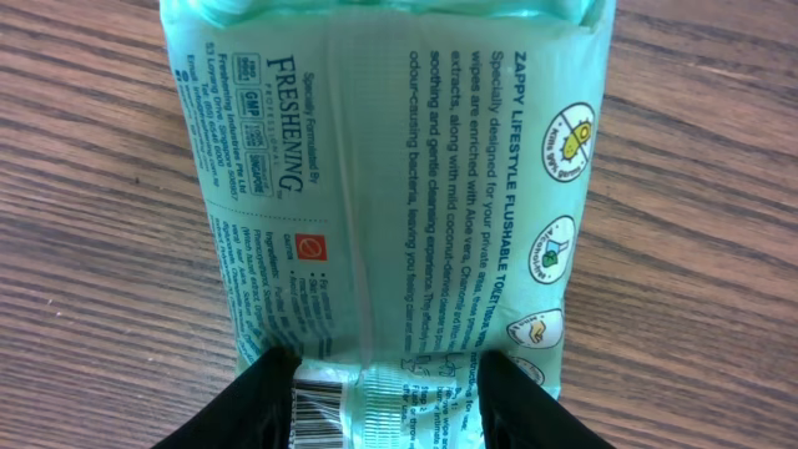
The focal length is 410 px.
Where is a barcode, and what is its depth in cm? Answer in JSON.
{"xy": [312, 404], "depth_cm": 9.2}
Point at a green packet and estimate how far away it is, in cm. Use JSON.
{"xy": [392, 117], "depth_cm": 6.6}
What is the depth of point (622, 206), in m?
0.10
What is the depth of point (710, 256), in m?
0.10
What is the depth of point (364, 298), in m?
0.08
